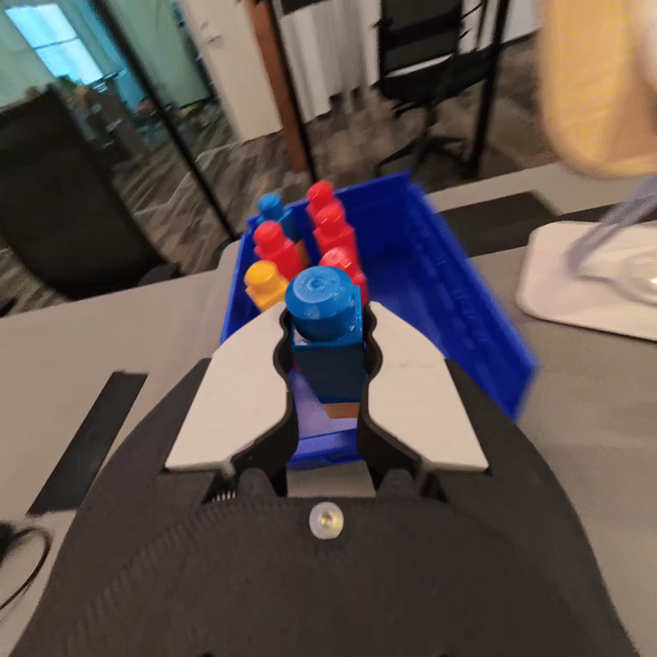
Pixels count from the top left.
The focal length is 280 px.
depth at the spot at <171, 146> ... 4.2 m
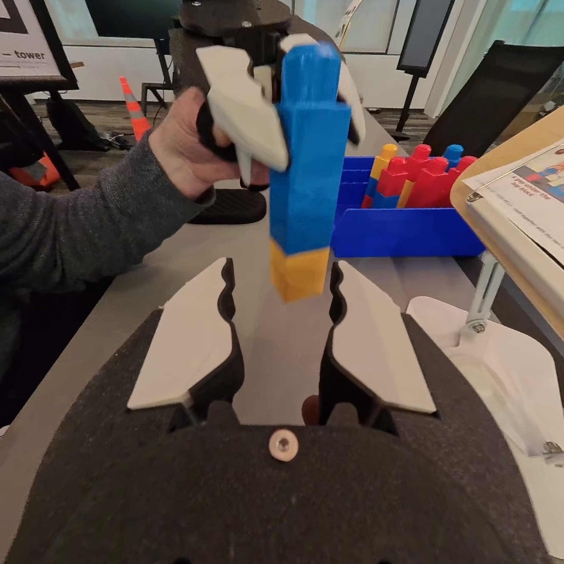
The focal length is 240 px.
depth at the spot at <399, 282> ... 0.4 m
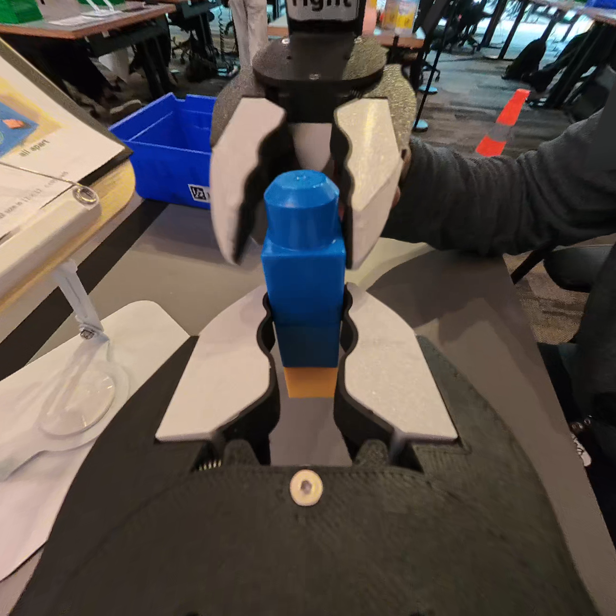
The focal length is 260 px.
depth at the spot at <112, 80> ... 3.0 m
